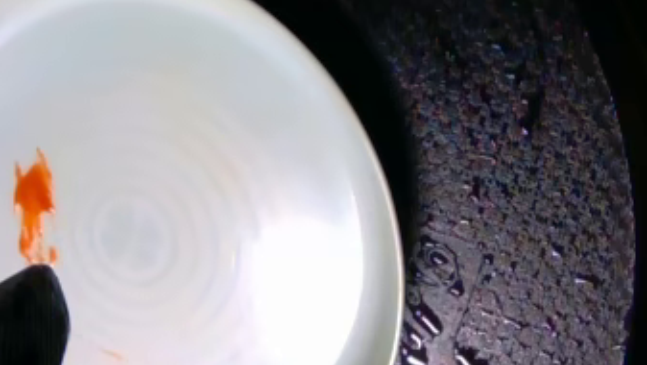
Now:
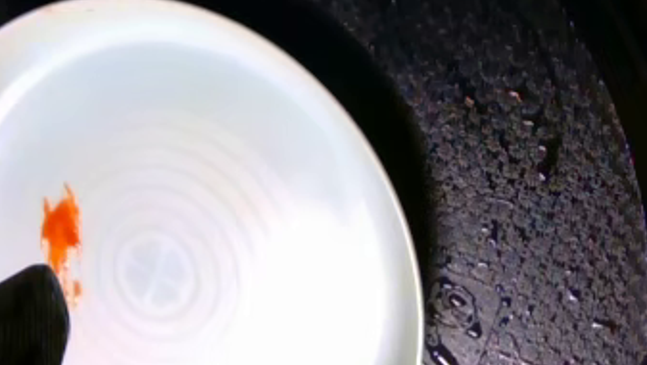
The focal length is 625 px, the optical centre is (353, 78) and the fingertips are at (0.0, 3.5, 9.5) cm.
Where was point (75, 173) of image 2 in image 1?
[48, 139]
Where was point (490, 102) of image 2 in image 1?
[471, 56]
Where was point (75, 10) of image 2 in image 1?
out of view
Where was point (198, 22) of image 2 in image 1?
out of view
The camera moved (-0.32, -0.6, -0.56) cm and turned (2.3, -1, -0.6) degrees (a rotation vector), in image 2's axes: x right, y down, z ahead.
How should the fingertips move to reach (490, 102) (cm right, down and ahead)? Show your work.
Same point in image 1: (471, 56)
Lens distortion: small
With the camera's turn undone = (471, 56) rotated by (-2.3, 1, 0.6) degrees = (482, 82)
Shift in y = 82 − 102 = -20 px
Pixels from centre = 82 − 78 = 4 px
Depth = (focal length × move down − pixels from centre × move ahead) / shift = (625 × (-0.6) − 4 × (-0.56)) / (-20) = (-375 − (-2.24)) / (-20) = -372.76 / (-20) = 18.6 cm
Right of the camera = (x − centre x) × depth / focal length = (490 − 353) × 18.6 / 625 = 4.1 cm
Down from the camera = (y − centre y) × depth / focal length = (102 − 78) × 18.6 / 625 = 0.7 cm
Offset = (right, down, depth) − fingertips = (4.1, 0.7, 18.6) − (0.0, 3.5, 9.5) = (4.1, -2.8, 9.1) cm
Would closing now pinch that exact spot? no
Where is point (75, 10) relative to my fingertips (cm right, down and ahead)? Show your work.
Same point in image 1: out of view, so can't triangulate
Depth ≈ 19.8 cm
Right of the camera = (x − centre x) × depth / focal length = (75 − 353) × 19.8 / 625 = -8.8 cm
Down from the camera = (y − centre y) × depth / focal length = (10 − 78) × 19.8 / 625 = -2.2 cm
Offset = (right, down, depth) − fingertips = (-8.8, -2.2, 19.8) − (0.0, 3.5, 9.5) = (-8.8, -5.7, 10.3) cm
Would closing now pinch that exact spot? no
